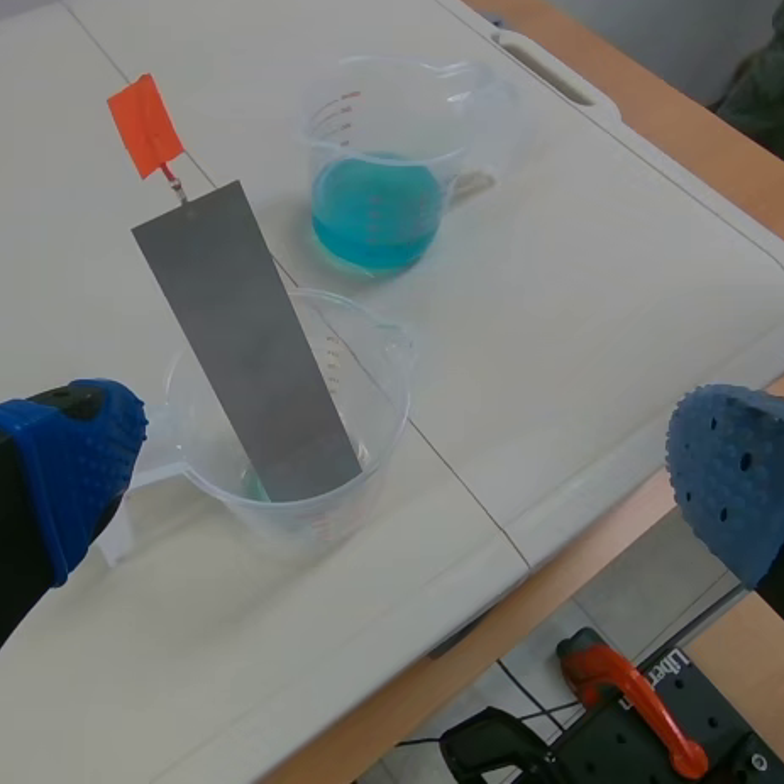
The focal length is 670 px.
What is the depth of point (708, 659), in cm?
50.0
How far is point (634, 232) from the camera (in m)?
0.412
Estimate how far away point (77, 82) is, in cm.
47.6
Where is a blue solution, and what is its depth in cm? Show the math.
Pixel: (378, 212)
Edge pixels: (311, 208), (439, 222)
Span in the image = √((439 − 311)² + (222 − 208)²) = 129 px
True span ≈ 7.3 cm
Distance = focal length × true span ÷ span in the image = 670 × 7.3 ÷ 129 = 37.9 cm
